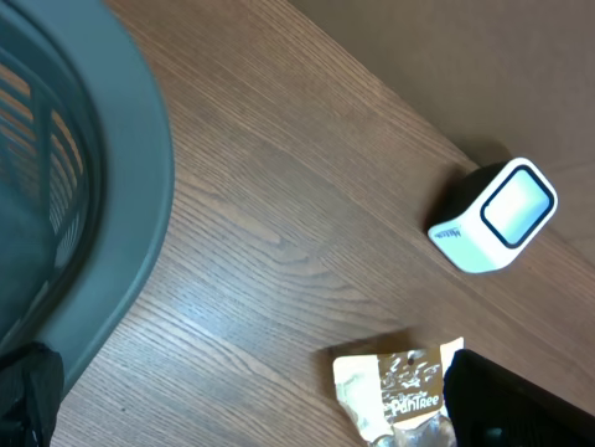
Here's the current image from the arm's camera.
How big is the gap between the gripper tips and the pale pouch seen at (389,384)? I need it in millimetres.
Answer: 359 mm
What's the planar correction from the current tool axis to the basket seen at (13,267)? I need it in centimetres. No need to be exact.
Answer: left by 19 cm and down by 10 cm
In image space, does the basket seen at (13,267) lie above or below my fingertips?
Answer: above
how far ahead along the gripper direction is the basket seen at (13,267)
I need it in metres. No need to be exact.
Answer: 0.20 m
